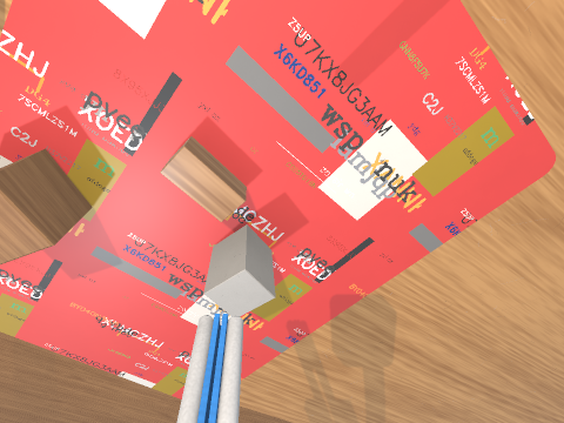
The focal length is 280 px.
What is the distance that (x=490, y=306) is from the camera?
291mm

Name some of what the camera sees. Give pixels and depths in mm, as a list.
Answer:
- block (205,180): 170 mm

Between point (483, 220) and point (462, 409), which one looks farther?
point (462, 409)

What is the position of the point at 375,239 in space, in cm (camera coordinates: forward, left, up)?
(23.5, -7.5, -2.2)

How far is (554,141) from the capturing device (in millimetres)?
204

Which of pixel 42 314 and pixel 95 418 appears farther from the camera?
pixel 95 418

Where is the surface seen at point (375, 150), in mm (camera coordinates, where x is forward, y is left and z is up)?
(195, -62, 41)

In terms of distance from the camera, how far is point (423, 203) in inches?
8.70

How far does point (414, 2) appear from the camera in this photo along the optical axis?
15.4 centimetres

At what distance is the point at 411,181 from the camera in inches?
8.26

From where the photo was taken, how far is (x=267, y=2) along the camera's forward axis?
0.146 metres

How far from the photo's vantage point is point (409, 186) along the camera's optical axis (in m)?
0.212

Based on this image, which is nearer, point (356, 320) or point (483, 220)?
point (483, 220)

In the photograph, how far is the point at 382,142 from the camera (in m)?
0.192

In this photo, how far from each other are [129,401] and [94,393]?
0.667ft

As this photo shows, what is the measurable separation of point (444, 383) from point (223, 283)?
34.6 cm

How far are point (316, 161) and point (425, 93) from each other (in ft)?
0.251

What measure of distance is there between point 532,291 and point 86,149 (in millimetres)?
400
